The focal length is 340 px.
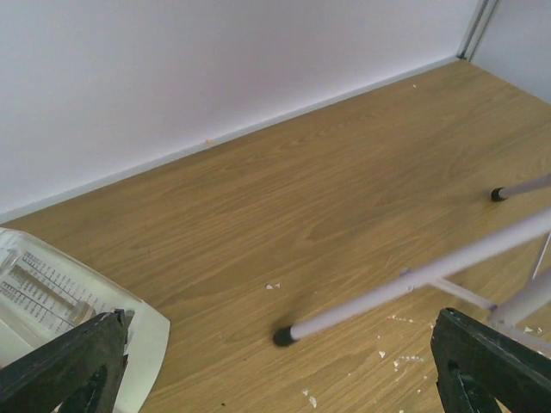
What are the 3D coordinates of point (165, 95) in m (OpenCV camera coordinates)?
(-0.152, -0.161, 0.470)

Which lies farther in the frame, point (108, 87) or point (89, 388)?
point (108, 87)

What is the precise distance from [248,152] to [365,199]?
7.61 inches

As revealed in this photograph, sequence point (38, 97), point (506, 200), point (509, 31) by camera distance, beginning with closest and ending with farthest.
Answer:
1. point (38, 97)
2. point (506, 200)
3. point (509, 31)

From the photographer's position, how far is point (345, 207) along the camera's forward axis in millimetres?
461

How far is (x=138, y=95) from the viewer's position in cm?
44.9

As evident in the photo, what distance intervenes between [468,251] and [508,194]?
30.5 centimetres

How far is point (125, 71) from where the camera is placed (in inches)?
16.59

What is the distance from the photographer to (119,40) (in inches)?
15.54

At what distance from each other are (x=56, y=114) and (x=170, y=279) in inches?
9.74

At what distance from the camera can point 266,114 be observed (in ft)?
1.942

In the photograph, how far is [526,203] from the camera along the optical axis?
1.531ft

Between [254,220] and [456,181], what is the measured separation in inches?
11.92

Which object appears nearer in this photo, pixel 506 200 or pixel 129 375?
pixel 129 375

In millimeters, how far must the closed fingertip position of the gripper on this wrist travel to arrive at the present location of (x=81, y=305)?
208

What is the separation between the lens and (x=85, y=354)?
7.8 centimetres

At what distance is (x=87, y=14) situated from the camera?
0.361 metres

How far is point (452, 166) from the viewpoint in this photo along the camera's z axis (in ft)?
1.682

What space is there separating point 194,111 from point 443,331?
489 mm

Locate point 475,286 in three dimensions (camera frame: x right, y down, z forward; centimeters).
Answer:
(23.2, 8.9, 38.6)

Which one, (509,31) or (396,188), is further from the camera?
(509,31)

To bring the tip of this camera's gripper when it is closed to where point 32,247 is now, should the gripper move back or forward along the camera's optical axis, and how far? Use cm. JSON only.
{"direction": "forward", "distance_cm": 10.9}

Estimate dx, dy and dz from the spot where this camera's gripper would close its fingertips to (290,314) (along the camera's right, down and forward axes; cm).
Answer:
(1.7, 7.9, 27.0)

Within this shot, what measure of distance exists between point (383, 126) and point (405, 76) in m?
0.189

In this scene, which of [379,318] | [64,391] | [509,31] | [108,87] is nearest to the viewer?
[64,391]

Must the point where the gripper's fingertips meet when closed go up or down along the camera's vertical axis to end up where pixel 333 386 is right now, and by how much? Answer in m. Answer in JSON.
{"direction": "down", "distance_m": 0.134}

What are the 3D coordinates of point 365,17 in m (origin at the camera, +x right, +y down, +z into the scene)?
(0.154, -0.325, 0.564)
